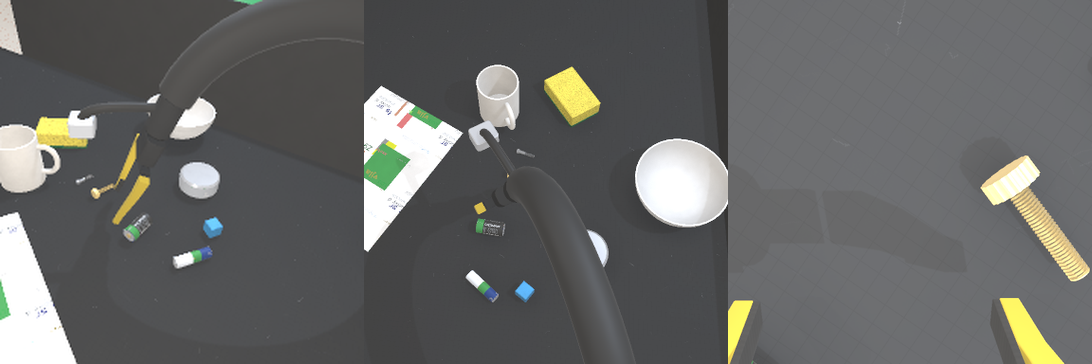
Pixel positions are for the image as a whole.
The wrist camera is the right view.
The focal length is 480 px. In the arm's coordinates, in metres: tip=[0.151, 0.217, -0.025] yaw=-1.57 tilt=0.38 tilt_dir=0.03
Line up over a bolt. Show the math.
Bolt: pixel (1034, 213)
Spot straight below the gripper: (876, 292)
Offset right in the image ≈ 0.054 m
Offset up in the image ≈ 0.030 m
Image right, in the arm's axes = (cos(yaw), sin(yaw)) = (cos(-1.57), sin(-1.57)) = (0.001, -1.000)
Image up, in the arm's axes = (-sin(yaw), cos(yaw)) = (1.000, 0.001)
Move = offset right * image right + offset up * image up = 0.054 * (0.001, -1.000) + 0.030 * (1.000, 0.001) = (0.030, -0.054) m
New position = tip + move = (0.151, 0.217) + (0.030, -0.054) = (0.181, 0.163) m
Length of the move = sqrt(0.030^2 + (-0.054)^2) = 0.062 m
Lined up before moving (within 0.02 m)? 0.062 >= 0.02, so no
